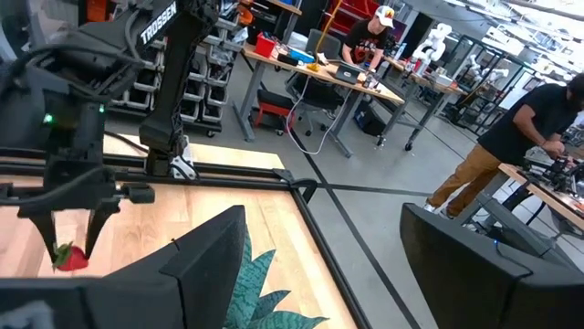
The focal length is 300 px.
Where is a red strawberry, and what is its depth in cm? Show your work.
Pixel: (71, 260)
Edges: (70, 242), (70, 270)
Size in the image = 270 - 242 = 28 px
Physical size ≈ 3.6 cm
Distance = focal length × physical size / size in the image = 300 × 3.6 / 28 = 38.6 cm
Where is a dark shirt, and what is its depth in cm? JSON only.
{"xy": [504, 141], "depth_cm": 231.5}
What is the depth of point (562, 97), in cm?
202.8
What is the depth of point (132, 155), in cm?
71.8
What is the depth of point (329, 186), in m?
2.712
